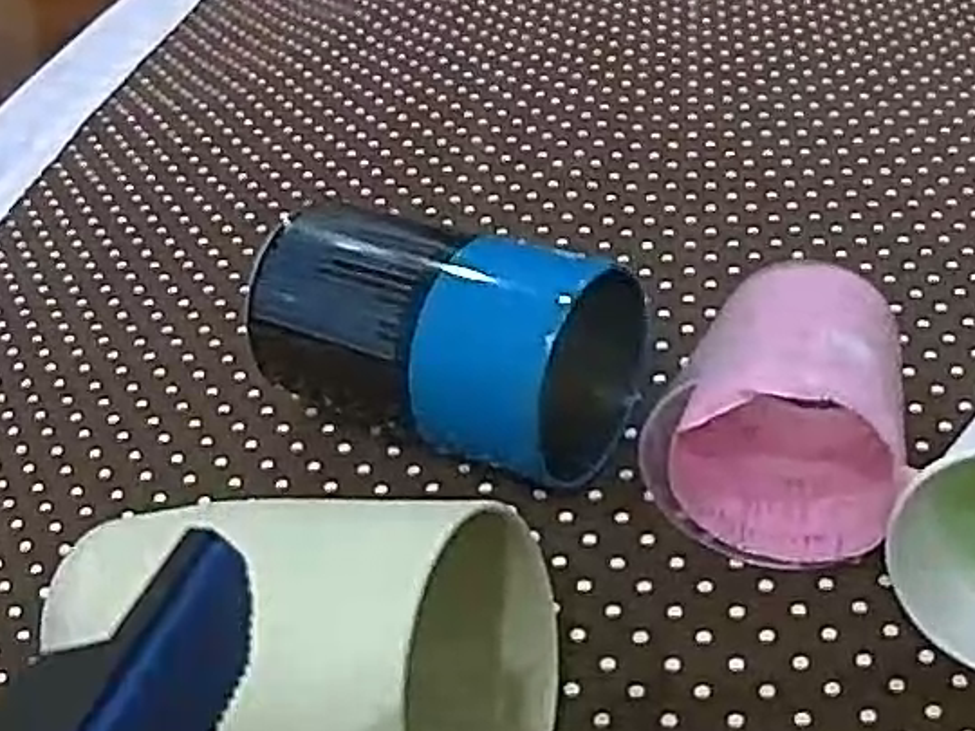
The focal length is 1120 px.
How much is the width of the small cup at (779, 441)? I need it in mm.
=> 65 millimeters
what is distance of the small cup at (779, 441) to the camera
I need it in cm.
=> 28.9 centimeters
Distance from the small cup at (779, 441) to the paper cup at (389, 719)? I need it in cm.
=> 13.9 centimeters
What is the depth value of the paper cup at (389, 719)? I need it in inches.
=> 7.1 inches
